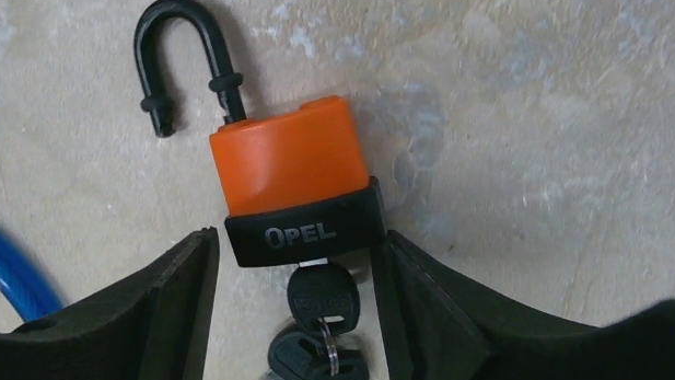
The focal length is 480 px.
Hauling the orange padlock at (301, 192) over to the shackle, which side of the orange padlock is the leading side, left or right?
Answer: left
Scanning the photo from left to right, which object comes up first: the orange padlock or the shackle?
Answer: the shackle
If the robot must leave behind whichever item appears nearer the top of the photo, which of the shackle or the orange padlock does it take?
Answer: the orange padlock
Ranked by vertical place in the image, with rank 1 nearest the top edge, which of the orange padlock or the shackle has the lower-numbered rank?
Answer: the shackle
